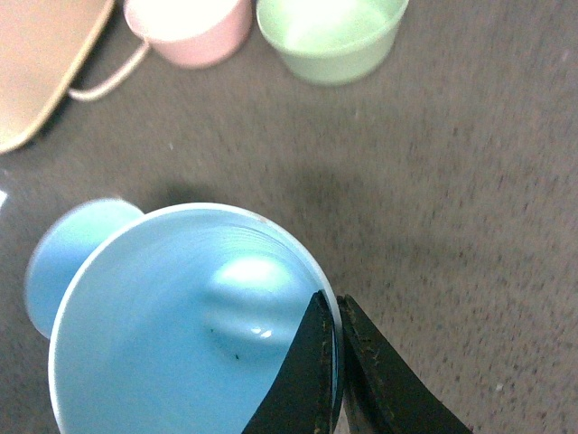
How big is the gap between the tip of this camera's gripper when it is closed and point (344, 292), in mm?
139

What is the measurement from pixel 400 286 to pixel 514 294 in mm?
65

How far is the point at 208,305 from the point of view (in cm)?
15.7

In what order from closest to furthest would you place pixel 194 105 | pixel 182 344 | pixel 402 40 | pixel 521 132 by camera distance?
pixel 182 344
pixel 521 132
pixel 402 40
pixel 194 105

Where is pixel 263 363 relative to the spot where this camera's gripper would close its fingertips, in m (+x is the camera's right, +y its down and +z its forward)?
(-0.019, 0.039, 0.055)

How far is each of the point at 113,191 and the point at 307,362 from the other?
0.289 m

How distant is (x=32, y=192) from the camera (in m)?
0.330

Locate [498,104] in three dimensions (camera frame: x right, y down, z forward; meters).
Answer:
(0.151, -0.085, 0.258)

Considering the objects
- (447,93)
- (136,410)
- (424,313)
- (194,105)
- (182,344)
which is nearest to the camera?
(136,410)

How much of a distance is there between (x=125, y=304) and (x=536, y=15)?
0.348 m

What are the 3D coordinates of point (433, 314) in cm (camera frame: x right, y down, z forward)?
(8.7, 5.7, 21.8)

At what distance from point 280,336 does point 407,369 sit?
0.095 metres

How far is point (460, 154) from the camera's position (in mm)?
250

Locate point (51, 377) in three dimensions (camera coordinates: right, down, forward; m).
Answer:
(-0.064, 0.042, 0.095)

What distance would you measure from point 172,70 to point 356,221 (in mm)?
234

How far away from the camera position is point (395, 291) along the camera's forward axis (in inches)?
8.95

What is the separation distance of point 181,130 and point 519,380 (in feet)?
0.992

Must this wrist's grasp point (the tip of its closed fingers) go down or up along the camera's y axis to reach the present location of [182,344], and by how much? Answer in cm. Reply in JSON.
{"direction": "down", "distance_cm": 2.8}

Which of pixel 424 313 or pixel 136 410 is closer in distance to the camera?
pixel 136 410

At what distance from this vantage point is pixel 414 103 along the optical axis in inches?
10.75

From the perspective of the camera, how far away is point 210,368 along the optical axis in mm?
148

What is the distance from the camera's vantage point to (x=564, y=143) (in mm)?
237

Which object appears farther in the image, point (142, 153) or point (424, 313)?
point (142, 153)

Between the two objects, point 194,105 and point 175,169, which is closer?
point 175,169

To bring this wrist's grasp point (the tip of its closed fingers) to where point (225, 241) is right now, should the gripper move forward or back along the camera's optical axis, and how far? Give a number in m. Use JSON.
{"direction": "forward", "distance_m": 0.038}

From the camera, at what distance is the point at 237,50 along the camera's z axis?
0.333 metres

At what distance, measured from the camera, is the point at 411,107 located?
27.2 centimetres
